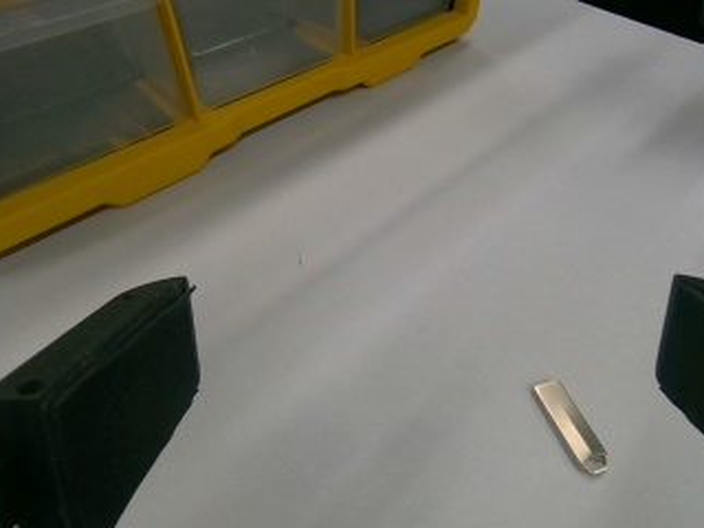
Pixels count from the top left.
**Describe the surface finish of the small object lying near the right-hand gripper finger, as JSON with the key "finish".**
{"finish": "smooth and shiny"}

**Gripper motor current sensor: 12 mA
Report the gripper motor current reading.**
12 mA

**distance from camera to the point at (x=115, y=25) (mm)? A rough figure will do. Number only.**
223

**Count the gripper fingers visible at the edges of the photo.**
Two

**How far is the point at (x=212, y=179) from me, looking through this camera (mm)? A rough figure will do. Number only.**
282

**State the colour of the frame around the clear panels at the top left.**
Yellow

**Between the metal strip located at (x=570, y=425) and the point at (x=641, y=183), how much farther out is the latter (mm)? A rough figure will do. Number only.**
99

